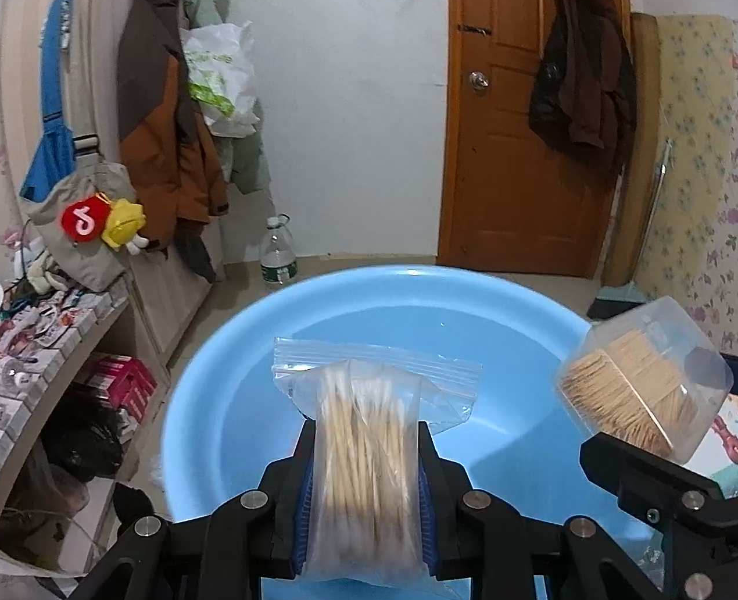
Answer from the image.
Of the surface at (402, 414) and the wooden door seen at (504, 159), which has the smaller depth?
Pretty sure it's the surface at (402, 414).
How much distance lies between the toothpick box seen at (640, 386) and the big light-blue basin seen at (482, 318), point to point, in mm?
162 millimetres
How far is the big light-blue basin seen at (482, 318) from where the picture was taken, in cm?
Looks like 25.9 centimetres.
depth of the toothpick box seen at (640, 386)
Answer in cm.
It's 9.9 centimetres away.
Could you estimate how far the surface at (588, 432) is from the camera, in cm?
I'd estimate 10.6 centimetres.
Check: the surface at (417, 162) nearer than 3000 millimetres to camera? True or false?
True.
